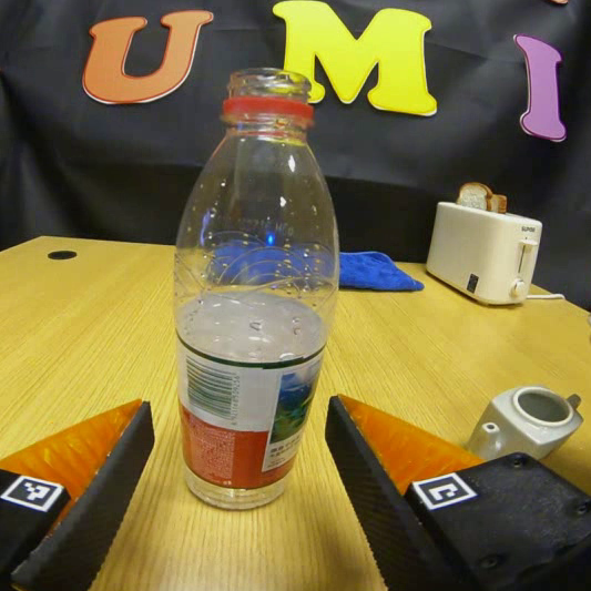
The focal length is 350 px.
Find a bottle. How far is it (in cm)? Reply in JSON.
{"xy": [255, 247], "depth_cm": 10.1}
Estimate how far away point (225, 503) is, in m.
0.14
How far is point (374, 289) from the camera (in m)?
0.50
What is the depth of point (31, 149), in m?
0.67
